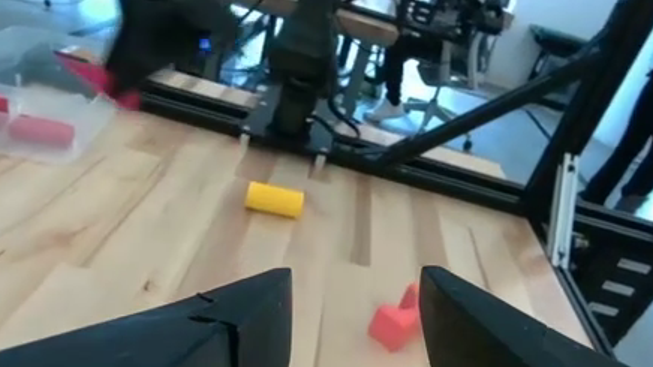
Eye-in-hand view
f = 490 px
Is the yellow block at x=271, y=199 on the gripper's right or left side? Tell me briefly.
Answer:
Pretty sure it's left.
Quick check: fingertips to the yellow block at x=271, y=199, along the approach axis, how far? Tell me briefly.
Answer:
39.9 cm more.
